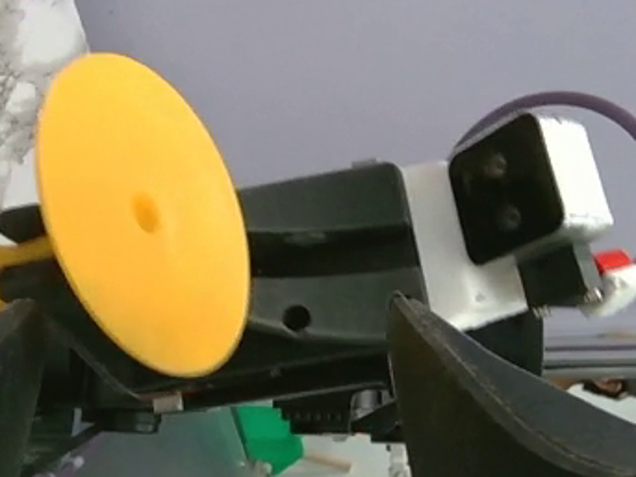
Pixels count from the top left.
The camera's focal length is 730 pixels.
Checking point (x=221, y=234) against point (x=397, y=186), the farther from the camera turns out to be point (x=397, y=186).
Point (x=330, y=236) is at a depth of twenty-two centimetres.
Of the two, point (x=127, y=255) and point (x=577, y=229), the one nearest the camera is point (x=127, y=255).
